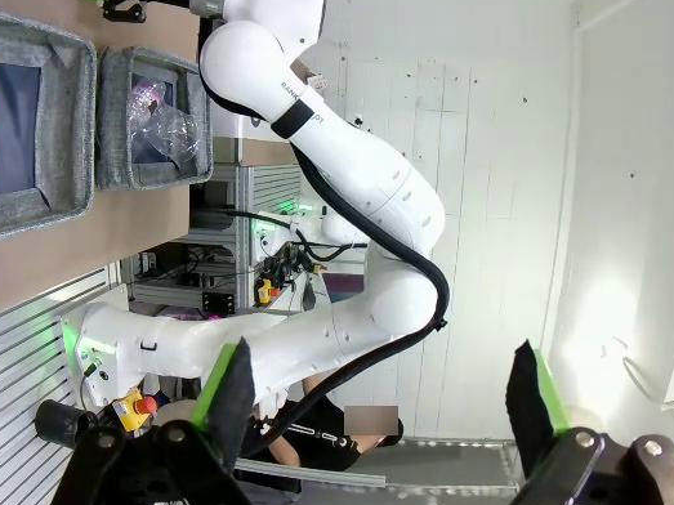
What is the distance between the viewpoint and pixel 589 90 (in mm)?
2776

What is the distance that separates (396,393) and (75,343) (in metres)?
3.247

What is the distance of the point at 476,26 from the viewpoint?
3.075 meters

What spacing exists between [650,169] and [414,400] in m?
2.558

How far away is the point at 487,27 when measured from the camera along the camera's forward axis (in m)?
3.061

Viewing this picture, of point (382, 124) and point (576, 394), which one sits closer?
point (576, 394)

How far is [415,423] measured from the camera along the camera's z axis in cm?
375.0

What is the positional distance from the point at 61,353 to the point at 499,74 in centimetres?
326.3

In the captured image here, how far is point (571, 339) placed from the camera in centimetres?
291.7

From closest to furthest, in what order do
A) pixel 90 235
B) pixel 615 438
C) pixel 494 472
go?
pixel 90 235
pixel 615 438
pixel 494 472

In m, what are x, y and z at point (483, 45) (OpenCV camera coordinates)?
(1.069, -1.517, 3.092)

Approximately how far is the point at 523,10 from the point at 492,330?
247.3 cm

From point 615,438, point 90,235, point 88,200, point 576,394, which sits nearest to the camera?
point 88,200

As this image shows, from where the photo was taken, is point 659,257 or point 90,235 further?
point 659,257

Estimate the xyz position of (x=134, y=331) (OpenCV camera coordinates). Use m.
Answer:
(-0.384, 0.151, 0.825)

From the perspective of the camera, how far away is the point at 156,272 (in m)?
2.180

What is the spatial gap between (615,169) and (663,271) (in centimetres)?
82.0

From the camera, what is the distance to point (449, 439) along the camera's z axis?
3.735 meters

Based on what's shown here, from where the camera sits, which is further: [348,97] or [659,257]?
[348,97]

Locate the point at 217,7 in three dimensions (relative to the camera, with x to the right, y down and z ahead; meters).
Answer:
(-0.156, -0.311, 0.528)

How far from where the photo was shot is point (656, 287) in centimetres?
190.8

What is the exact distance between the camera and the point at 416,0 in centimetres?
311.3

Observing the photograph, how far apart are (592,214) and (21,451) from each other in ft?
10.247
